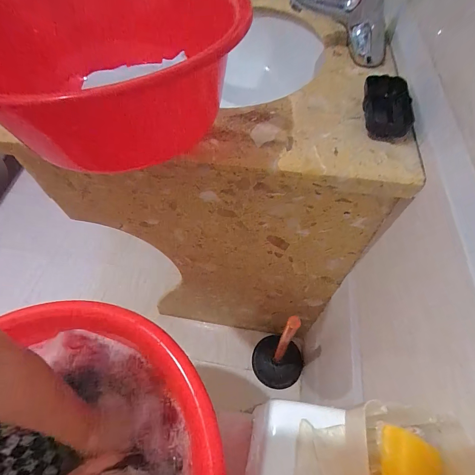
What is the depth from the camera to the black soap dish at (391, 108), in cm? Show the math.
Opposite edges: (387, 74), (387, 141)
Physical size across the view ≈ 8.7 cm
Size in pixels = 141 - 74 = 67 px
Focal length ≈ 280 px
Distance from the camera = focal length · physical size / size in pixels = 280 · 8.7 / 67 = 36.4 cm
